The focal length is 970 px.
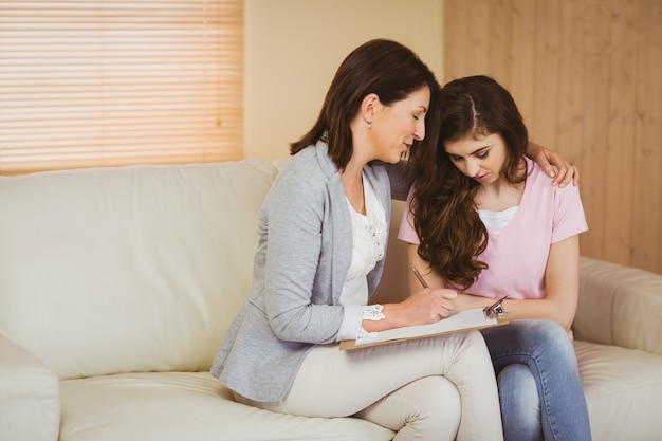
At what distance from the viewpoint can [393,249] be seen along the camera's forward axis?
2936mm

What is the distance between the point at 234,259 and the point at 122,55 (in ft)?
4.23

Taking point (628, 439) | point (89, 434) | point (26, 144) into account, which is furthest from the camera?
point (26, 144)

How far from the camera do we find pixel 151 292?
2695 mm

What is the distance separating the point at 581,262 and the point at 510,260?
65cm

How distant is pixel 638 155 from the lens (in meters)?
4.48

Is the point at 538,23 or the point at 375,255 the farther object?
the point at 538,23

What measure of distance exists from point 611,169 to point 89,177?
260 centimetres

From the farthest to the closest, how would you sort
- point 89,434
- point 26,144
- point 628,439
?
point 26,144 > point 628,439 > point 89,434

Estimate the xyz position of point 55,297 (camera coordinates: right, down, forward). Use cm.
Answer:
(-74, 21, 260)

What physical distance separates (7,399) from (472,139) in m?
1.26

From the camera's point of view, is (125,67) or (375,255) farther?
(125,67)

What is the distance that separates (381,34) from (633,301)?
1.71 meters

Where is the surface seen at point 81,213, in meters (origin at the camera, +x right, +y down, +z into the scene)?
(-0.69, -0.02, 2.69)

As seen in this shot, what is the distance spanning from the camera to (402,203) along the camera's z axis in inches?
118

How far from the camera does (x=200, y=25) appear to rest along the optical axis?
3762mm

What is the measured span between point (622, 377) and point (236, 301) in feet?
3.51

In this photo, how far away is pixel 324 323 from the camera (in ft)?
7.25

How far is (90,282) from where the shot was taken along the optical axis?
2.63 meters

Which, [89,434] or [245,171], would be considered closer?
[89,434]

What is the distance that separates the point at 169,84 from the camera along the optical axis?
148 inches

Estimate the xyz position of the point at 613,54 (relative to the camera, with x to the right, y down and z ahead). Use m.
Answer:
(1.27, -0.75, 4.37)

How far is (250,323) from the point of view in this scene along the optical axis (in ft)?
7.63
